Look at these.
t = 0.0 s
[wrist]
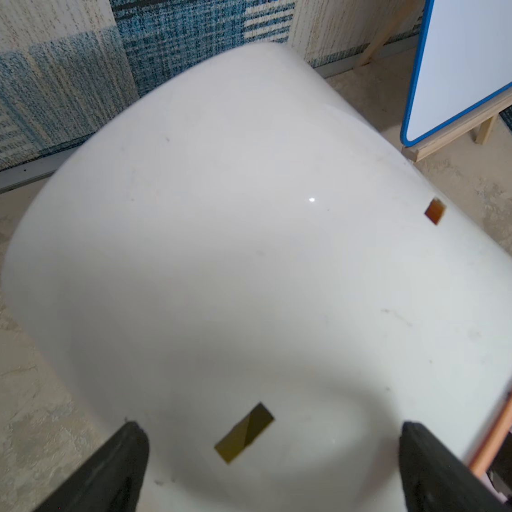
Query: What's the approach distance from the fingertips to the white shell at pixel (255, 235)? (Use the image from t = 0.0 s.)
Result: About 4.4cm.
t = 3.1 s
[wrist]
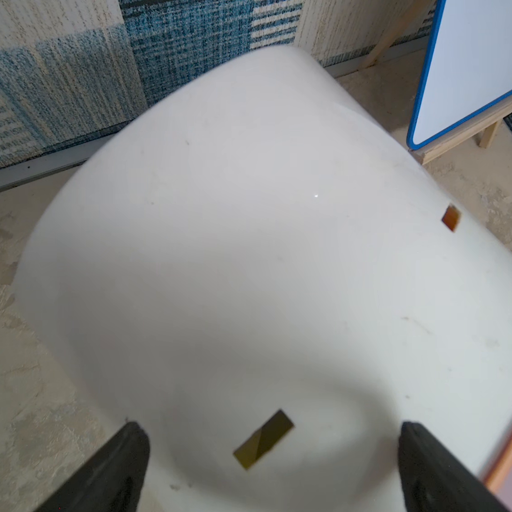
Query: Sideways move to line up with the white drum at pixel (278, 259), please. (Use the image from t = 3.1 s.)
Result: Right by 0.1cm.
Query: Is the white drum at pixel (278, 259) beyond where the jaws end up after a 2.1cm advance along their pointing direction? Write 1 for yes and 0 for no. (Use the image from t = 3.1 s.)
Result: 1
